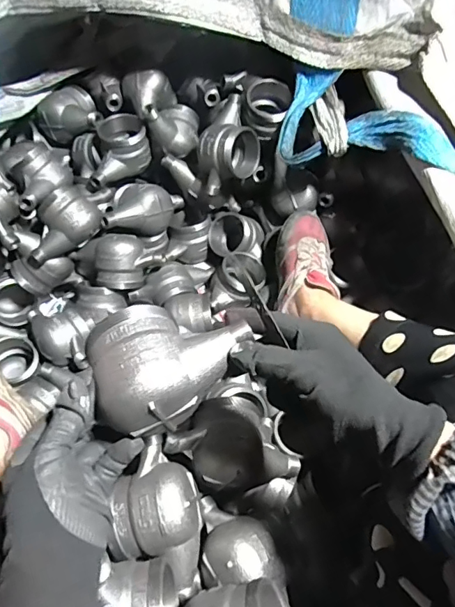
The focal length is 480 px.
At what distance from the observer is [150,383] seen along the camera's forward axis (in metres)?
0.34

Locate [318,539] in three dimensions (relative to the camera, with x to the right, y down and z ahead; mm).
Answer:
(102, 265, 538)

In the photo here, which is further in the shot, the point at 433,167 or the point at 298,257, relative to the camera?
the point at 298,257

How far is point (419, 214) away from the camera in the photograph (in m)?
0.76

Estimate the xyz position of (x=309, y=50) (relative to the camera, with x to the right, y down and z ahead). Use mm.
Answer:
(122, -375, 710)

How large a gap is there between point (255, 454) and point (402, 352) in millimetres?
187

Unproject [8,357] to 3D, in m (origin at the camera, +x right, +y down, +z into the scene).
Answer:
(-0.367, 0.091, 0.800)

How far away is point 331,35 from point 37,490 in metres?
0.69

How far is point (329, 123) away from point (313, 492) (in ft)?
1.62

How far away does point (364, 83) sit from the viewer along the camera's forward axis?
0.72m

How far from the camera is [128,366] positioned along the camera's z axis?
1.116 feet

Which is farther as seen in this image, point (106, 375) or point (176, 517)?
point (176, 517)

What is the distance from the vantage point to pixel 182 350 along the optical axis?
35.9 centimetres

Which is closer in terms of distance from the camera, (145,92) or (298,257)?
(298,257)

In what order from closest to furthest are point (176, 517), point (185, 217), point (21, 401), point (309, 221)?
point (176, 517) → point (21, 401) → point (309, 221) → point (185, 217)

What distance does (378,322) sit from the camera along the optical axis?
21.71 inches

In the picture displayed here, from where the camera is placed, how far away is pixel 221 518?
505 millimetres

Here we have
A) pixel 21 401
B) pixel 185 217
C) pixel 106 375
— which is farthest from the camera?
pixel 185 217

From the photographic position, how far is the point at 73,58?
2.889ft

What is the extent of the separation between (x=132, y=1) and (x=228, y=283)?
431 millimetres

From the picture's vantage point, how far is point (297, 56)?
721 mm

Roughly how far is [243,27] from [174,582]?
28.76 inches

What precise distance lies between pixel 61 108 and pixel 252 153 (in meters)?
0.33
